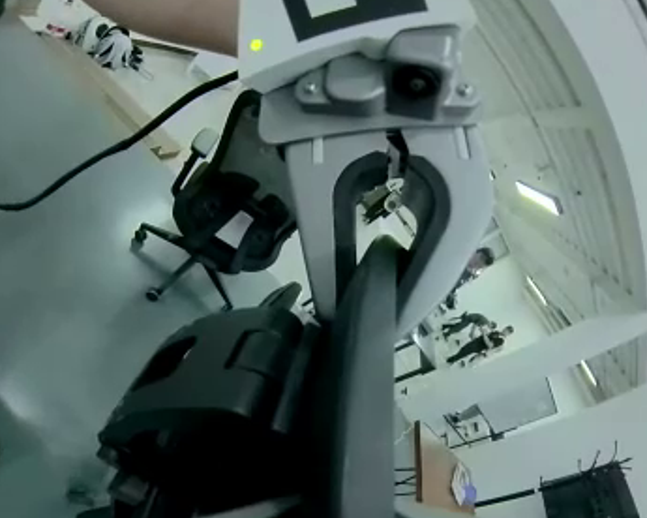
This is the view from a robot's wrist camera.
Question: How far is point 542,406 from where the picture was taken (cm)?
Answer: Approximately 246.8 centimeters.

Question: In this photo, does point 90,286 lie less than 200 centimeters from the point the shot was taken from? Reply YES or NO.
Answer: YES.

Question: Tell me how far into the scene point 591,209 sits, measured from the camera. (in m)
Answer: Approximately 2.224 meters.

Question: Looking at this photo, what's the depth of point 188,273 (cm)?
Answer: Approximately 149.7 centimeters.

